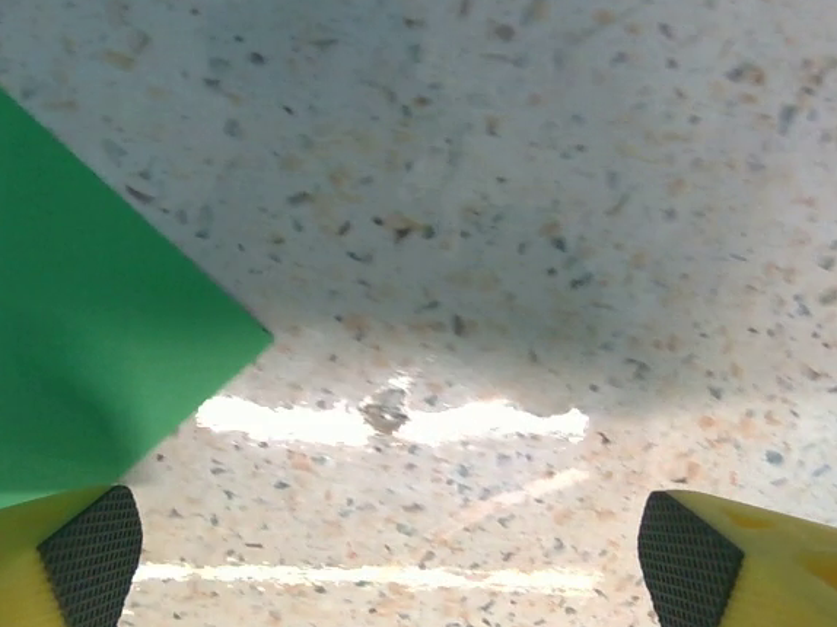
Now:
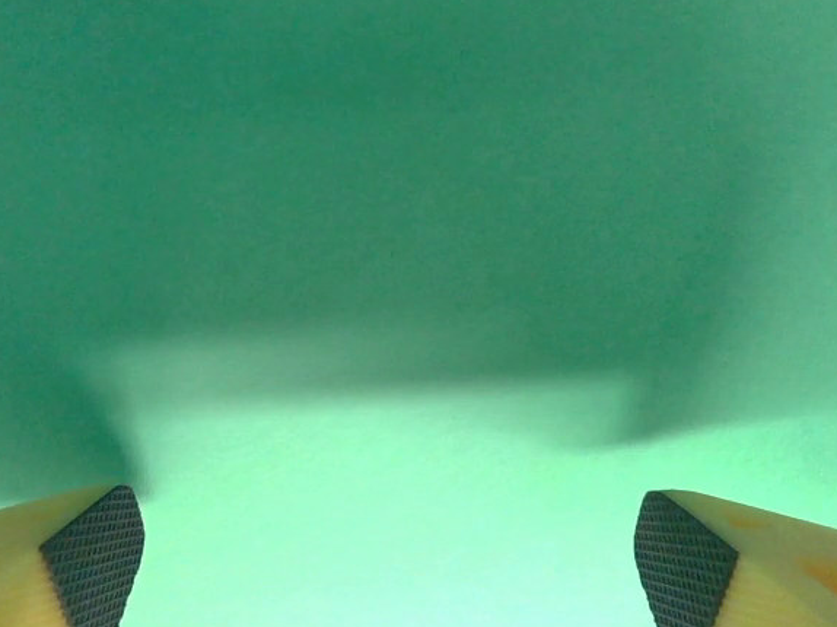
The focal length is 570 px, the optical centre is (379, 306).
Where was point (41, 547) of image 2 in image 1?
on the gripper
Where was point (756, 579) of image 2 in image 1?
on the gripper
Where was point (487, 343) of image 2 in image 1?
out of view
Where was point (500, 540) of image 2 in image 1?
out of view
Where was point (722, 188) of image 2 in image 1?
out of view
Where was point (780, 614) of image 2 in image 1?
on the gripper
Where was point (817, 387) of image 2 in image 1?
out of view
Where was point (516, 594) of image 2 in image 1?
out of view
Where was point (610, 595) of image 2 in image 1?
out of view
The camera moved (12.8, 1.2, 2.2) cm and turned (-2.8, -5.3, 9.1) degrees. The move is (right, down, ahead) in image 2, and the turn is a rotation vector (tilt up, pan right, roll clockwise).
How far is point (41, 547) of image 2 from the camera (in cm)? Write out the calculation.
Same point in image 1: it moves with the camera, so can't triangulate
Depth by eye ≈ 7.0 cm
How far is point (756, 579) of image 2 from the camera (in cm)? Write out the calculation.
Same point in image 1: it moves with the camera, so can't triangulate
Depth by eye ≈ 6.5 cm
